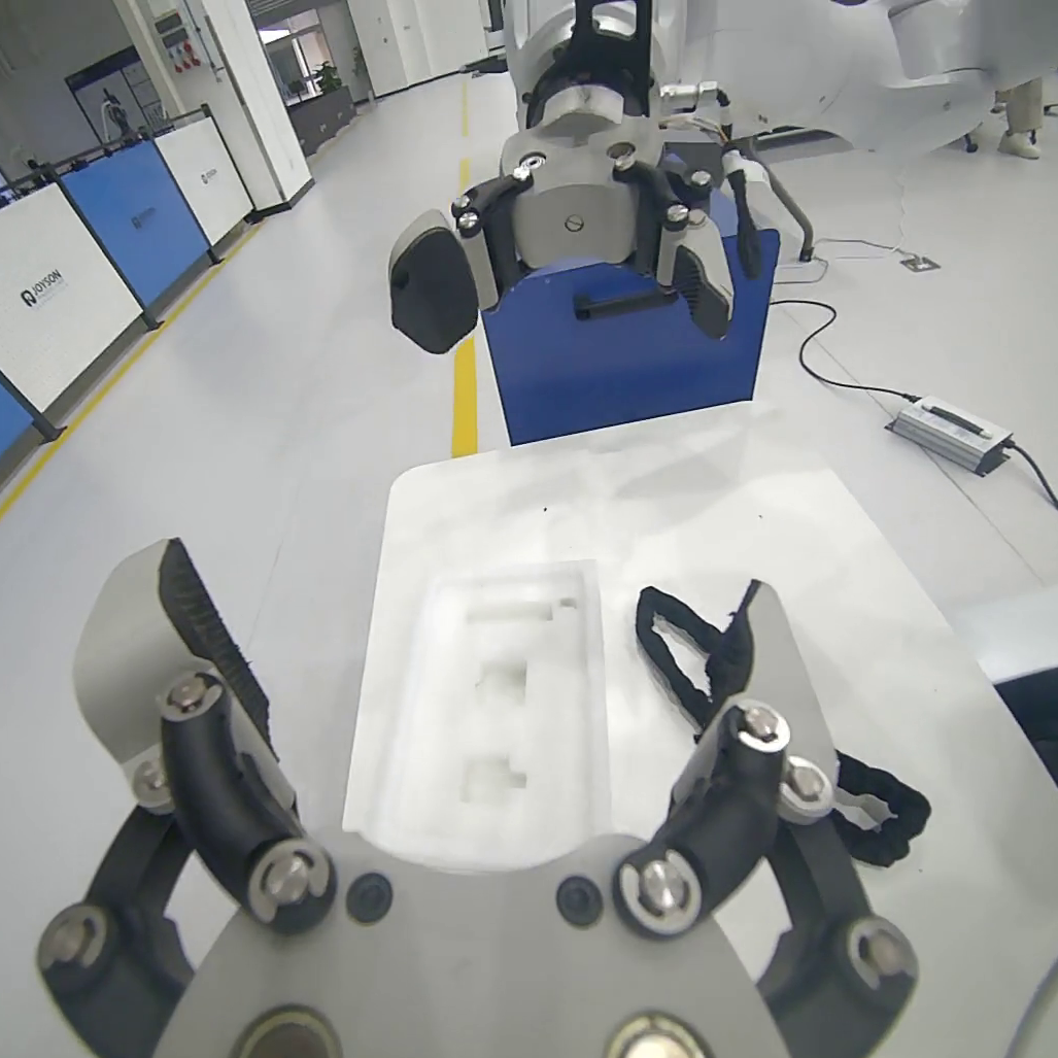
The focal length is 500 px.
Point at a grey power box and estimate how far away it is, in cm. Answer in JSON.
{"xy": [943, 429], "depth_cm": 128.8}
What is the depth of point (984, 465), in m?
1.229
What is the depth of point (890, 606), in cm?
47.5
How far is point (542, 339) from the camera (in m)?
0.731
